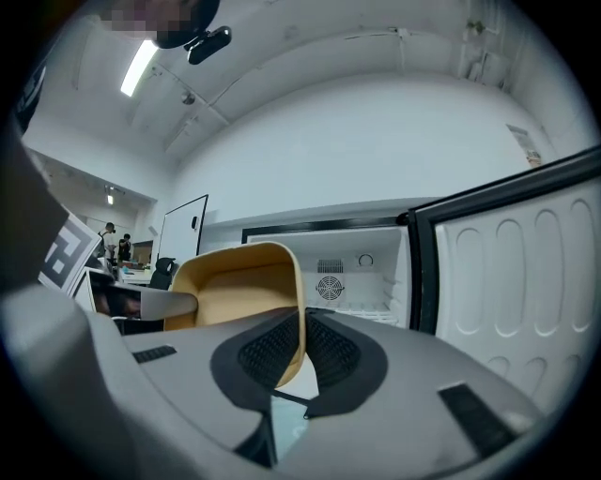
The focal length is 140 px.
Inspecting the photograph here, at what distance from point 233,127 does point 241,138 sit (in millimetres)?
475

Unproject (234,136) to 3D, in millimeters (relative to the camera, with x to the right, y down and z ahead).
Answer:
(-851, -1316, 1491)

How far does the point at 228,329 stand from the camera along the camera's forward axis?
2.57 inches

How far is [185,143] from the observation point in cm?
189.1

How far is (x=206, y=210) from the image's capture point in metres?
1.353

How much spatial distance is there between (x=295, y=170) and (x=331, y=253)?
0.763 m

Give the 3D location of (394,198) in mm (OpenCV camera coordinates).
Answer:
(530, -227, 695)

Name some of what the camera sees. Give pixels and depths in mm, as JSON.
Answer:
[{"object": "container", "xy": [239, 291], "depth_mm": 151}]

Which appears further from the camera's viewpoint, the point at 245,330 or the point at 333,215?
the point at 333,215

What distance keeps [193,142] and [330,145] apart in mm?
2583

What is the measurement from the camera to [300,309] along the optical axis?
10.2cm

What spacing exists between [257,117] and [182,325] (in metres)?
2.065

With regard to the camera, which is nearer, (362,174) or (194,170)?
(362,174)

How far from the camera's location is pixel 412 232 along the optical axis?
20.8cm

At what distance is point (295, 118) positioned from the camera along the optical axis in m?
1.121

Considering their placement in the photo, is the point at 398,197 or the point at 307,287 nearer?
the point at 307,287

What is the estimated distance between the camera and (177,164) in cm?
226.5

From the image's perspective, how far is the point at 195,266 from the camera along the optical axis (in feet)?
0.496
